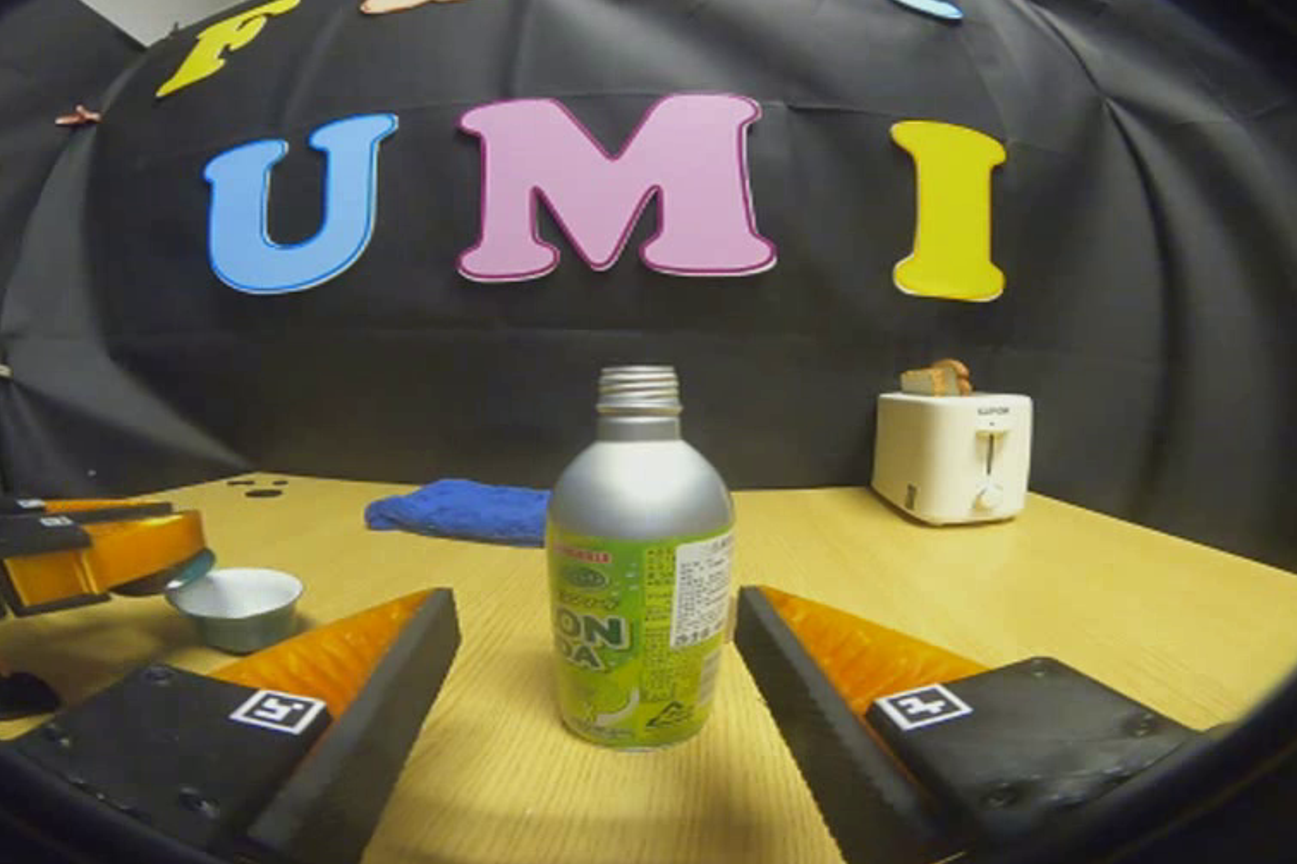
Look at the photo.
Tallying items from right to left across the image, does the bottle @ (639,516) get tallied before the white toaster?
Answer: no
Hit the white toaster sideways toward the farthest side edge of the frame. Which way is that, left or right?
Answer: left
